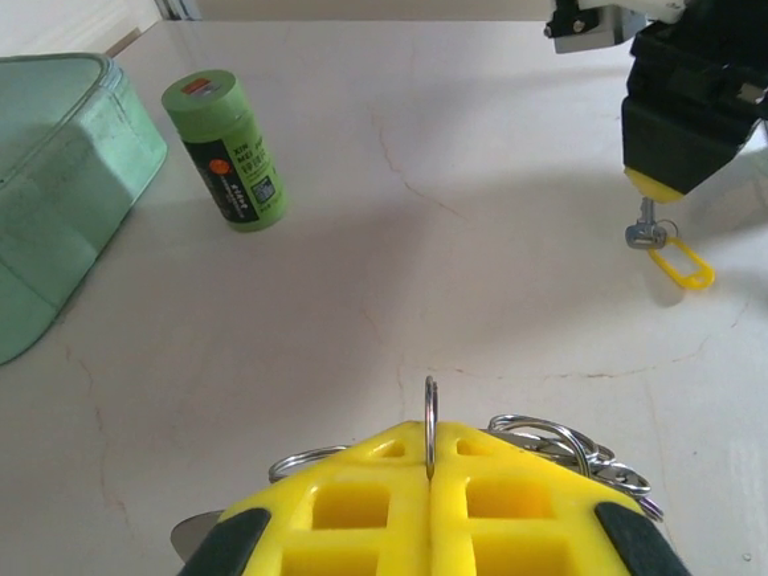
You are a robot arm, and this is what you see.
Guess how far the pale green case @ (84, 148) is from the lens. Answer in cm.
37.4
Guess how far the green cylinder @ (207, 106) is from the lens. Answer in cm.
31.9
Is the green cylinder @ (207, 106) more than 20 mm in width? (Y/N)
Y
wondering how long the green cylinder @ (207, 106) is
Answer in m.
0.114
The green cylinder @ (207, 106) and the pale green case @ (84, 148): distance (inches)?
5.0
